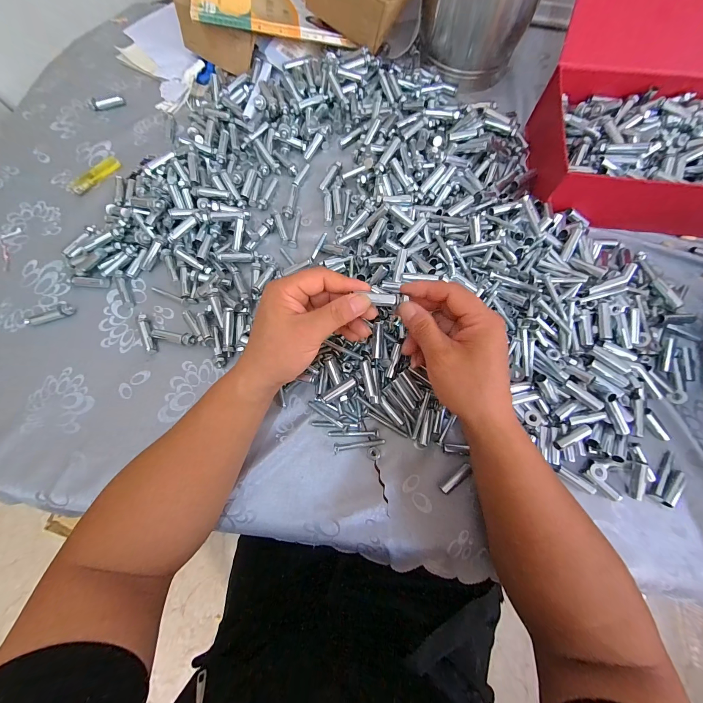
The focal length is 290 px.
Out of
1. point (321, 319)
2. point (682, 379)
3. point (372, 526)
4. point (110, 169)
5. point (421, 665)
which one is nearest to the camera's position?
point (321, 319)

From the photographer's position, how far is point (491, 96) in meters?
0.478

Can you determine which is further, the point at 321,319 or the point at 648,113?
the point at 648,113

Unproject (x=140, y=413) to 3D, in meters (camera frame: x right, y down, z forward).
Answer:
(-0.243, 0.072, 0.339)

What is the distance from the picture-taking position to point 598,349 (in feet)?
1.032

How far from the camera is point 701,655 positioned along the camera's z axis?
34.64 inches

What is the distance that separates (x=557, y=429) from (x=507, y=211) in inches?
10.36

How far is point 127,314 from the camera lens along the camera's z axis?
0.374 m

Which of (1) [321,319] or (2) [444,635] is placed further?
(2) [444,635]

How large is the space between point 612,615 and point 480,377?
0.654 feet

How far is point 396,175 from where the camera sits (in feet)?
1.309

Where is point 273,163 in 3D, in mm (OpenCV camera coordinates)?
(-112, -271, 425)

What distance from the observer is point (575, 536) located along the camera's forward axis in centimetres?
23.3

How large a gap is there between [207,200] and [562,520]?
19.93 inches

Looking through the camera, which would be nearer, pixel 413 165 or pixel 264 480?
pixel 264 480

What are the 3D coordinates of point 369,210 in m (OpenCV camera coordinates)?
(0.023, -0.183, 0.382)

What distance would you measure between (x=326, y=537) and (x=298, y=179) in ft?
1.499

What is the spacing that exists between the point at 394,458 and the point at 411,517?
60 mm

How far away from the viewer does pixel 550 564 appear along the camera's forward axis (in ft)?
0.757

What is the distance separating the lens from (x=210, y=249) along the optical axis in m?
0.384

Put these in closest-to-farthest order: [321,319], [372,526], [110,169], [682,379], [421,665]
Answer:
[321,319] < [372,526] < [682,379] < [421,665] < [110,169]

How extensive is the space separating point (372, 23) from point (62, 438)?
68.3cm

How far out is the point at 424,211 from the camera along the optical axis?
0.377 m
